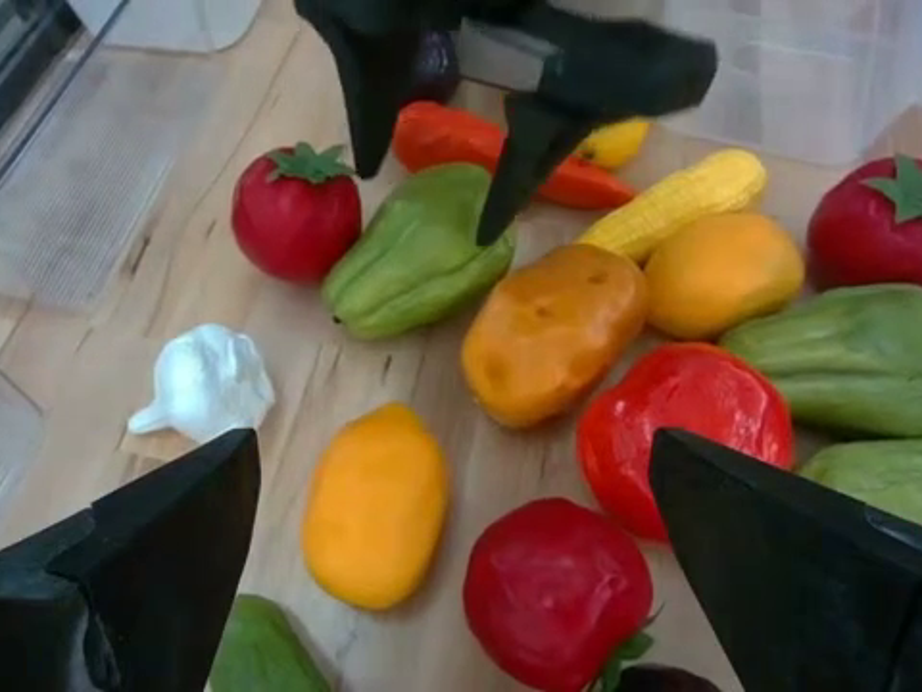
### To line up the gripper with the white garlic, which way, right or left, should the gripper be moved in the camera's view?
Left

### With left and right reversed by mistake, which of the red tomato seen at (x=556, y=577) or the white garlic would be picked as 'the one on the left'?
The red tomato

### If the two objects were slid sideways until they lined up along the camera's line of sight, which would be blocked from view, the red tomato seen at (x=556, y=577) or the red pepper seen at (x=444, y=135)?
The red pepper

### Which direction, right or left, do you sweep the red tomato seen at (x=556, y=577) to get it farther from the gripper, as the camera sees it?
Right

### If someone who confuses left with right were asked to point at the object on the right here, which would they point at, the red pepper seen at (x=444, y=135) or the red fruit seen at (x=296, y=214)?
The red fruit

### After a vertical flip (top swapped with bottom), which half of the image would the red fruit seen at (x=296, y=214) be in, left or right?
Left

